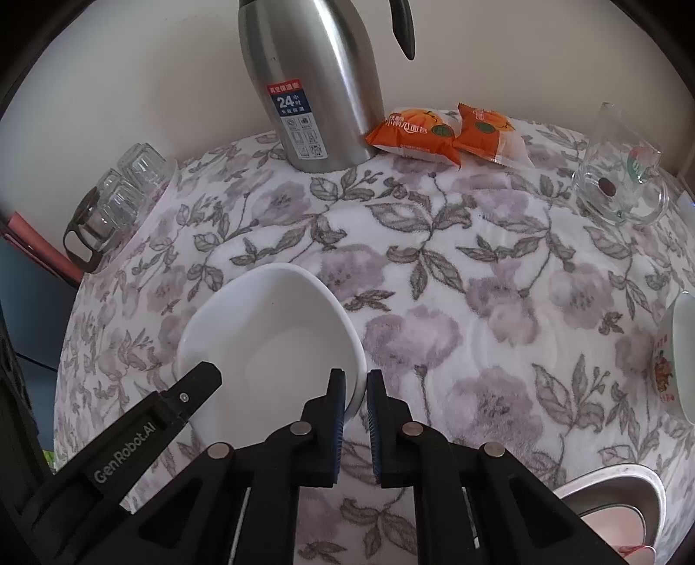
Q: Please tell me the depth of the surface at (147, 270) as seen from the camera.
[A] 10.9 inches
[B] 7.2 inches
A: [A] 10.9 inches
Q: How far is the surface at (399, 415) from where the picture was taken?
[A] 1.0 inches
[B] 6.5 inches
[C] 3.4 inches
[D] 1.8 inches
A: [C] 3.4 inches
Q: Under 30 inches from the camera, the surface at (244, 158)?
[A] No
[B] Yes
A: [B] Yes
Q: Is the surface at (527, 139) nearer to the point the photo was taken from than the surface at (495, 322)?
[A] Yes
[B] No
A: [B] No
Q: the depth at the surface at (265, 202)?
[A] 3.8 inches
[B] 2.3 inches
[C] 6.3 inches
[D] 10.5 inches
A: [D] 10.5 inches
